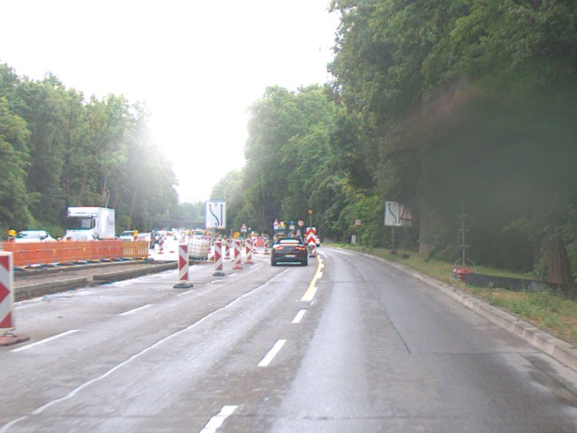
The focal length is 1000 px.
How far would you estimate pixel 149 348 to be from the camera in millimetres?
14063

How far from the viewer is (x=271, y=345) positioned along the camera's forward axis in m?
14.4

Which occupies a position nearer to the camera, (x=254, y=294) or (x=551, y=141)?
(x=254, y=294)

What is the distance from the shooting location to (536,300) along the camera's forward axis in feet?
65.8

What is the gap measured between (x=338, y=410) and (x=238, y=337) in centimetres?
679

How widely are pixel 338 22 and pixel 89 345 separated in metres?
47.8

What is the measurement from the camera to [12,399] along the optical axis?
964 cm

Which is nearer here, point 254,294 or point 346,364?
point 346,364

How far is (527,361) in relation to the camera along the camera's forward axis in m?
12.3

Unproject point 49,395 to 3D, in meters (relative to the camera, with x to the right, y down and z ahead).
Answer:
(-2.32, 1.67, 10.10)

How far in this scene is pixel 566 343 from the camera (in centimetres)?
1267

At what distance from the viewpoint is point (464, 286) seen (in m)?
26.2

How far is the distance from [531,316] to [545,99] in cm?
663

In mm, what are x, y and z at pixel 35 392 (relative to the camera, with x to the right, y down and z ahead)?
(-2521, 1681, 10349)

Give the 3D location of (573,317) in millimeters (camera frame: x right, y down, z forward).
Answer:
(4664, 1567, 16039)

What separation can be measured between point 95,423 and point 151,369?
11.4 feet

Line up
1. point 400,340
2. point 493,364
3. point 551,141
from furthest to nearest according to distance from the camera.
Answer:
point 551,141 → point 400,340 → point 493,364

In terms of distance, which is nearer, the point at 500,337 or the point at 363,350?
the point at 363,350

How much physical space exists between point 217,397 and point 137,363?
10.1ft

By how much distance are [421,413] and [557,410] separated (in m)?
1.28

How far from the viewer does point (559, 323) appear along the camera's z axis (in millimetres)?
14939

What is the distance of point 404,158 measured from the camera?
64.7 m

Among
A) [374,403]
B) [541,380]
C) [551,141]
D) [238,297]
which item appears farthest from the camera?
[551,141]
